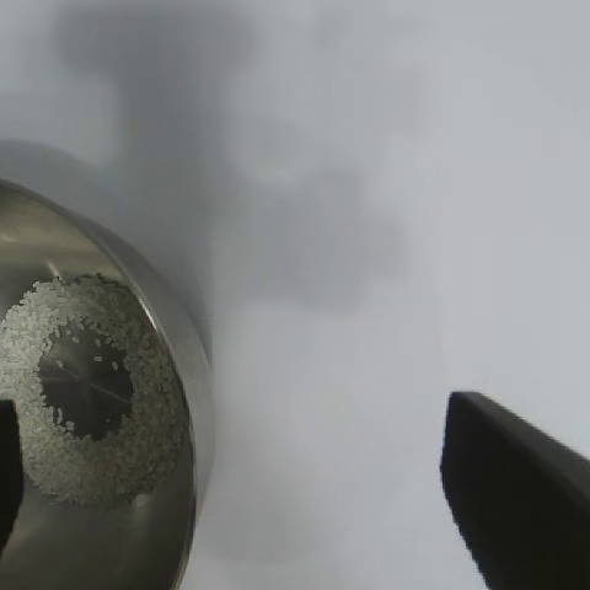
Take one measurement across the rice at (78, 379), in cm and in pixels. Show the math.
True size ≈ 12.1 cm
Edges: (33, 288), (137, 494)
Apparent size = √((137 − 33)² + (494 − 288)²) = 231 px
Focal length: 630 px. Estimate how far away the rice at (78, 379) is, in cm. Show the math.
Depth = focal length × true size ÷ apparent size = 630 × 12.1 ÷ 231 = 33.0 cm
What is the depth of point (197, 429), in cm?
22.3
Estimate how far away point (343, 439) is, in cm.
30.1
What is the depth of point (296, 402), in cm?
30.7
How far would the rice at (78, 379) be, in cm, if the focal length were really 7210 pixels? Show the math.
Depth = focal length × true size ÷ apparent size = 7210 × 12.1 ÷ 231 = 377.7 cm
